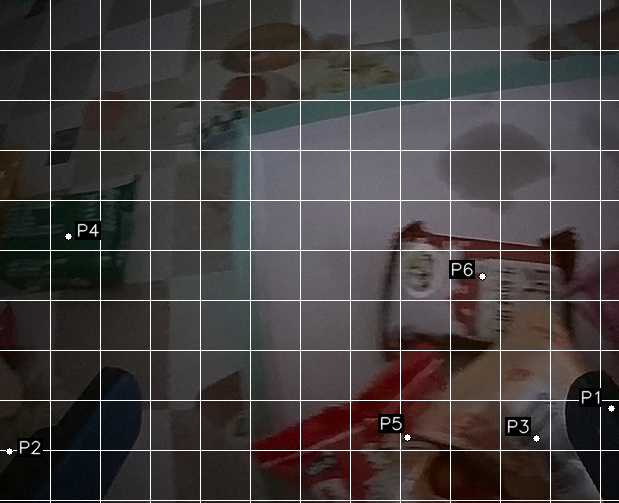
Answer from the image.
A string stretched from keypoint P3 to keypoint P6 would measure 69 mm.
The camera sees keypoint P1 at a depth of 83 mm.
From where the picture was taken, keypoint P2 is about 219 mm away.
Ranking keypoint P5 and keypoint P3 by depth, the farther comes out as keypoint P5.
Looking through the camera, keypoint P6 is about 184 mm away.
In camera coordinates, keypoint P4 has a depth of 231 mm.
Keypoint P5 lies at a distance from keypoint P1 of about 84 mm.
